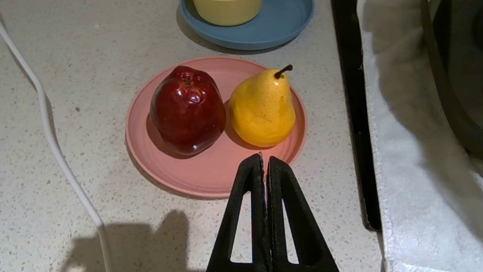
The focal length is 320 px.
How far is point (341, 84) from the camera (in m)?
0.420
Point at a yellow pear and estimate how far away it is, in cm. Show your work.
Pixel: (260, 101)
Endpoints: (260, 72), (264, 147)
Span in pixels = sqrt((264 - 260)^2 + (147 - 72)^2) = 75 px
Actual span: about 7.8 cm
Distance from the camera = focal length * actual span / span in pixels = 320 * 7.8 / 75 = 33.3 cm
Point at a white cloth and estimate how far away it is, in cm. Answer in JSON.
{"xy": [461, 208], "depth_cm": 32.0}
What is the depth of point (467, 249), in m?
0.301
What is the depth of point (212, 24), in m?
0.469
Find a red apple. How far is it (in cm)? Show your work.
Pixel: (188, 117)
Endpoints: (168, 75), (209, 147)
Span in pixels = sqrt((209 - 168)^2 + (147 - 75)^2) = 83 px
Actual span: about 7.9 cm
Distance from the camera = focal length * actual span / span in pixels = 320 * 7.9 / 83 = 30.5 cm
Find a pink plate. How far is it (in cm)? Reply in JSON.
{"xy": [199, 175], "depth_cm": 34.4}
